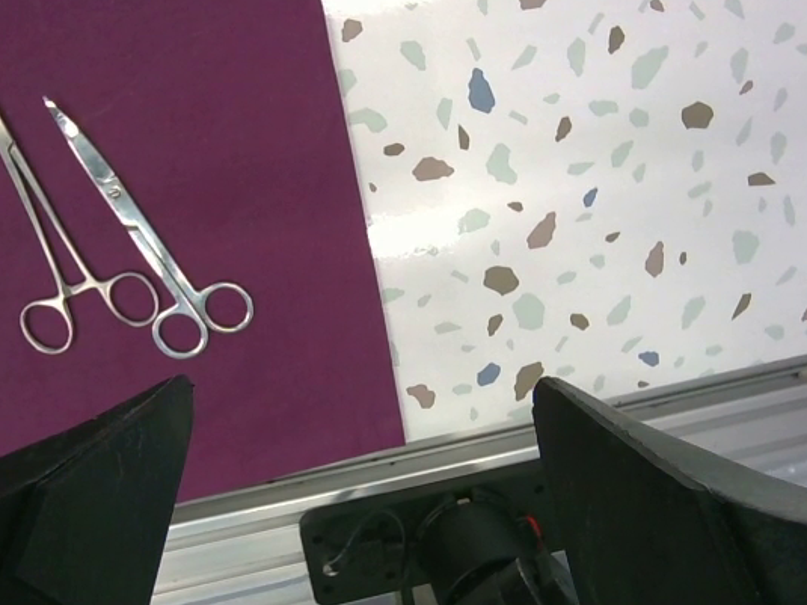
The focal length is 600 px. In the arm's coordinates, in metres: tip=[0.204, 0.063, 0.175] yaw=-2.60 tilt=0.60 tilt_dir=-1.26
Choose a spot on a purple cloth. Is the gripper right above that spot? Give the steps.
Purple cloth: at (186, 59)
Spot straight below the gripper: (316, 263)
Gap right in the image: about -0.055 m
Gap up in the image: about 0.096 m
Image right, in the arm's axes = (cos(yaw), sin(yaw)) = (cos(-2.60), sin(-2.60)) = (-0.857, -0.516)
Image up, in the arm's axes = (-sin(yaw), cos(yaw)) = (0.516, -0.857)
Move = gap right * image right + gap up * image up = -0.055 * (-0.857, -0.516) + 0.096 * (0.516, -0.857) = (0.097, -0.054) m
New position = tip + move = (0.204, 0.063) + (0.097, -0.054) = (0.301, 0.009) m
Length of the move = sqrt(0.097^2 + (-0.054)^2) = 0.111 m
Lined up (within 0.02 m)? 0.111 >= 0.02, so no
